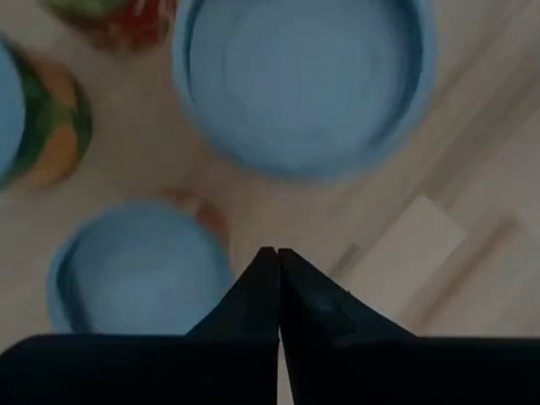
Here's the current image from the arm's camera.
Query: What distance lies between the blue-grey lid at (304, 72) and the tips of the gripper?
A. 31 mm B. 17 mm C. 56 mm D. 9 mm
Result: C. 56 mm
